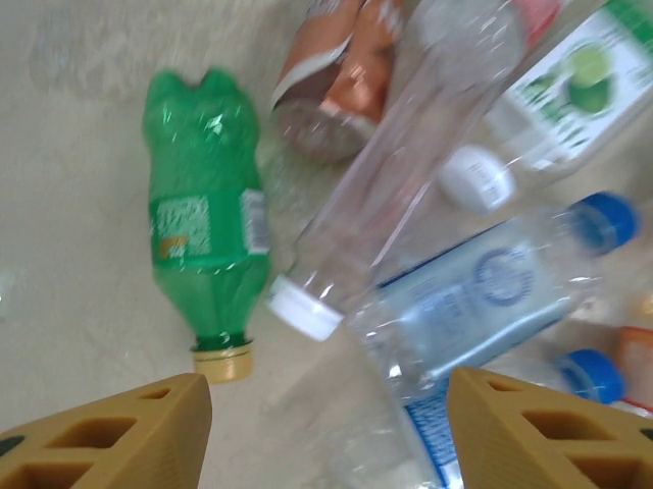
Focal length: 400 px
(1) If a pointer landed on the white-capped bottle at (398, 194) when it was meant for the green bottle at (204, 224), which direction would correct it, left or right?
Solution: Left.
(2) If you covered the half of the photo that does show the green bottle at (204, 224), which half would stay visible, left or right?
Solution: Right.
